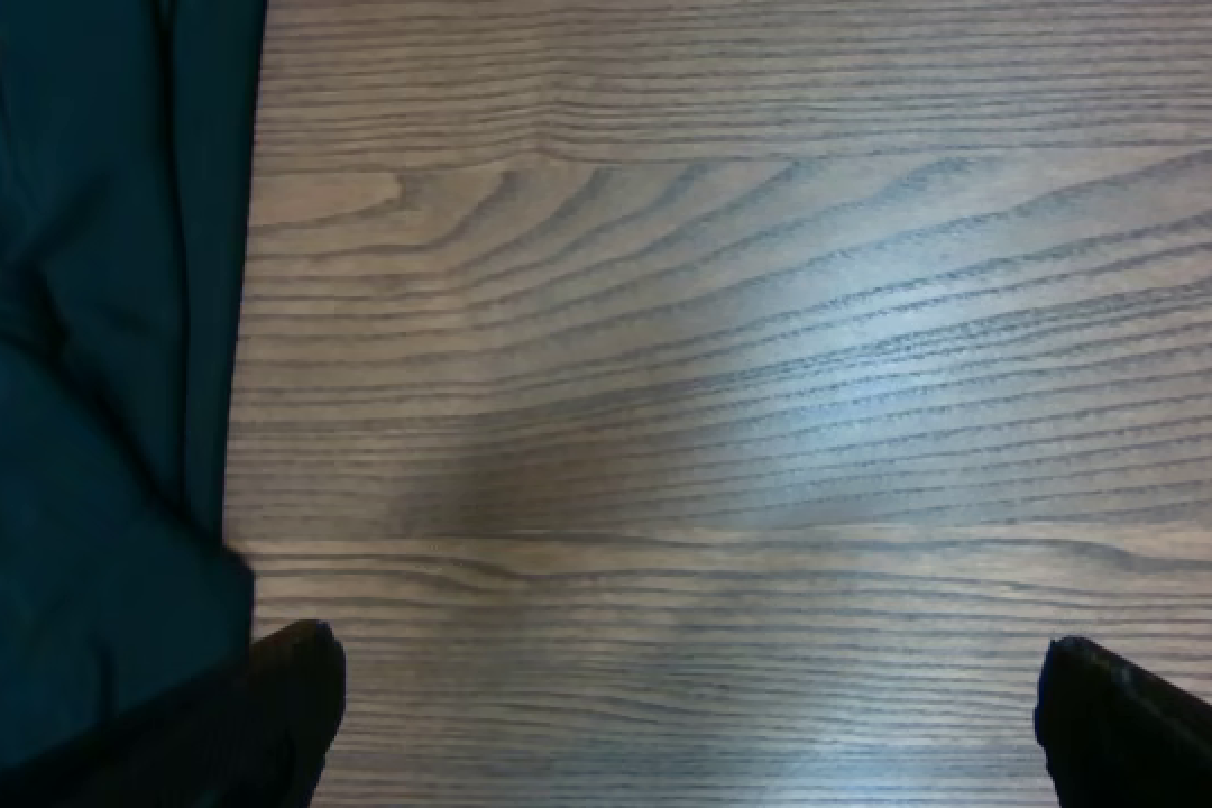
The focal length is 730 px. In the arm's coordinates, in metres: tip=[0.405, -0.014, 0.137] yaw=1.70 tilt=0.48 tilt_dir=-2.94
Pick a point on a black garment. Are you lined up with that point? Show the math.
Black garment: at (113, 77)
Spot straight below the gripper: (709, 520)
Gap right in the image ≈ -0.191 m
Gap up in the image ≈ 0.141 m
Image right, in the arm's axes = (cos(yaw), sin(yaw)) = (cos(1.70), sin(1.70)) = (-0.129, 0.992)
Image up, in the arm's axes = (-sin(yaw), cos(yaw)) = (-0.992, -0.129)
Move = gap right × image right + gap up × image up = -0.191 × (-0.129, 0.992) + 0.141 × (-0.992, -0.129) = (-0.115, -0.208) m
Goal = tip + move = (0.405, -0.014) + (-0.115, -0.208) = (0.290, -0.222) m
Distance to move = √((-0.115)² + (-0.208)²) = 0.238 m
Lined up (within 0.02 m)? 0.238 ≥ 0.02, so no
